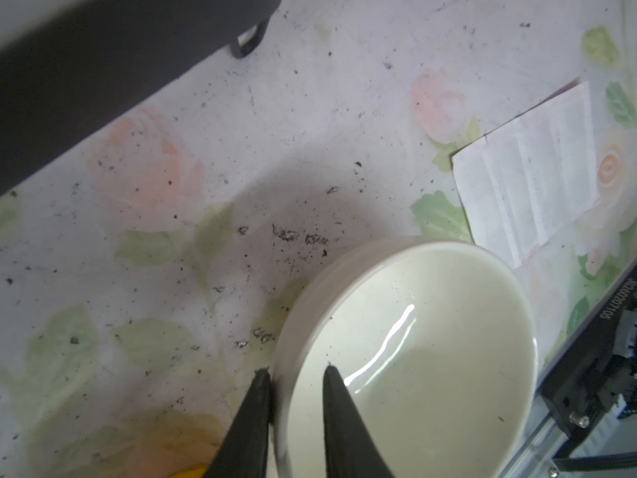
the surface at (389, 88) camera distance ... 5.9 in
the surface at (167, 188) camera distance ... 4.6 in
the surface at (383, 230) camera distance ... 6.3 in
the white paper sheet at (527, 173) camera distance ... 7.6 in
